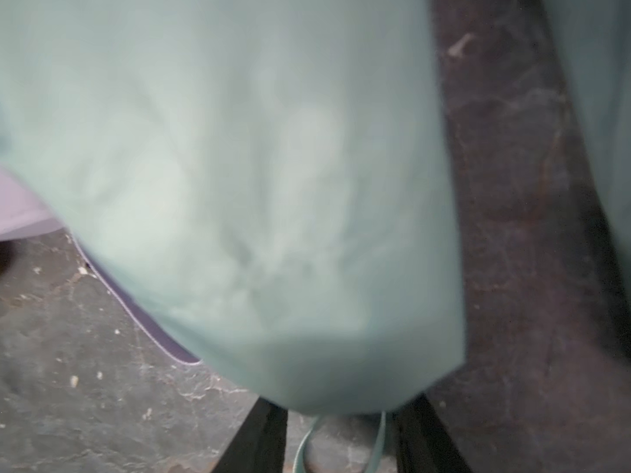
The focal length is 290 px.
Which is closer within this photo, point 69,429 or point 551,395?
point 551,395

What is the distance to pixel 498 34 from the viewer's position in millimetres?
78

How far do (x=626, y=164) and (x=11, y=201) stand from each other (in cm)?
18.2

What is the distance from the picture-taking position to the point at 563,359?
0.260ft

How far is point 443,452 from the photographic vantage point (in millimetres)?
66

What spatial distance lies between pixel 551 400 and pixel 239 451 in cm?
8.8

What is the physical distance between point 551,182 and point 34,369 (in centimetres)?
24.7

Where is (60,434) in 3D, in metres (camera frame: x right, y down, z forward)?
(-0.134, 0.097, 0.165)

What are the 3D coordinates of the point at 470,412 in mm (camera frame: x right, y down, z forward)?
(50, 52, 89)

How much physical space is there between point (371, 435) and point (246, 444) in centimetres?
5.0

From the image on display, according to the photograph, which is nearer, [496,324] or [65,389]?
[496,324]

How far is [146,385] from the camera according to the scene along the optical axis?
0.14m

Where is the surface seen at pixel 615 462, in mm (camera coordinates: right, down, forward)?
(85, 60, 77)

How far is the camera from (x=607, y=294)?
0.242ft

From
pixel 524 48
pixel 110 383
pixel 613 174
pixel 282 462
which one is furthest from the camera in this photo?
pixel 110 383

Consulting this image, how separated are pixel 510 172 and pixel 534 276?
1.14 inches

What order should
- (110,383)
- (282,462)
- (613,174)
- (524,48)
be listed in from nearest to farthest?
(613,174) < (524,48) < (282,462) < (110,383)

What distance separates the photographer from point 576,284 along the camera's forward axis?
0.251 feet

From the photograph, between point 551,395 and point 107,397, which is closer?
point 551,395

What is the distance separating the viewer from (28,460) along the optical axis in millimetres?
177

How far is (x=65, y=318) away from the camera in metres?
0.15

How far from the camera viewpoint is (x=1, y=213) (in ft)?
0.39

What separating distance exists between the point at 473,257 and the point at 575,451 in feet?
0.20
